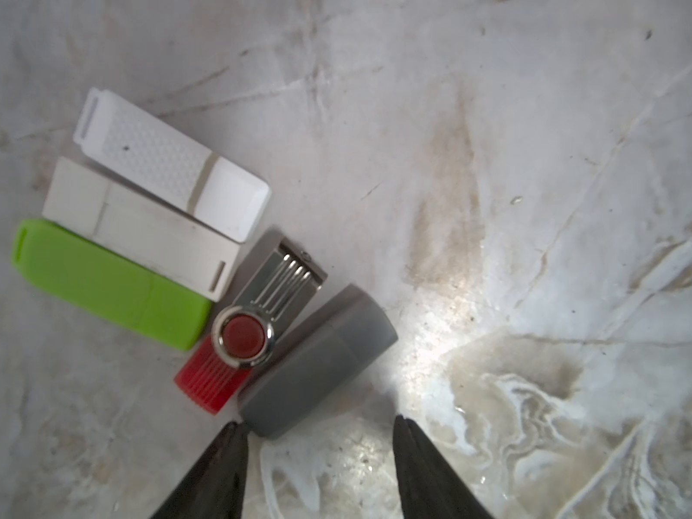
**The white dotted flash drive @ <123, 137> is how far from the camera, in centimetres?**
7.3

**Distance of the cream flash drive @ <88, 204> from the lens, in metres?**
0.075

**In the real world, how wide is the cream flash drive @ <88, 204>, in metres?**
0.016

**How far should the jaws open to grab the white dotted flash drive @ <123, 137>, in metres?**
0.016

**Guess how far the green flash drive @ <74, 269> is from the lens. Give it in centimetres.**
7.7

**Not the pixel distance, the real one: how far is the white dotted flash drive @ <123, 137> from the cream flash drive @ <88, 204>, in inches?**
0.7

